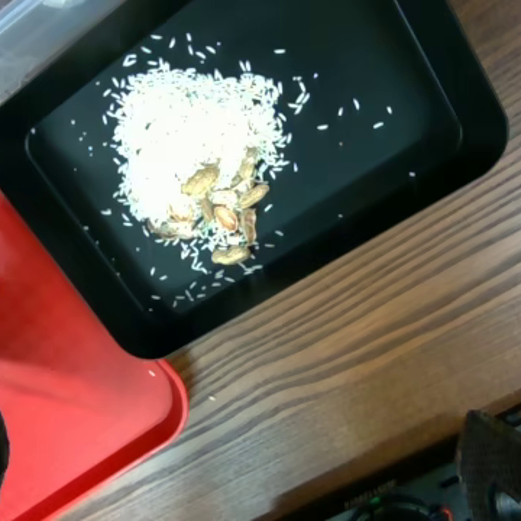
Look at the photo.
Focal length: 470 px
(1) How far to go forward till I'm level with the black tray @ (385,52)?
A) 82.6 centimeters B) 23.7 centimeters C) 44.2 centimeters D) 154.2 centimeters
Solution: B
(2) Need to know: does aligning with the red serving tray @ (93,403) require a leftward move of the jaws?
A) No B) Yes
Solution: B
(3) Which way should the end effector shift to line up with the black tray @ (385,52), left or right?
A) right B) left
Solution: A
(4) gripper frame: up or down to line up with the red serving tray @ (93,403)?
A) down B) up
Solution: A
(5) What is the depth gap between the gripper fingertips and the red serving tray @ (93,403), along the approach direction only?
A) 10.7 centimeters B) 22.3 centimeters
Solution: B
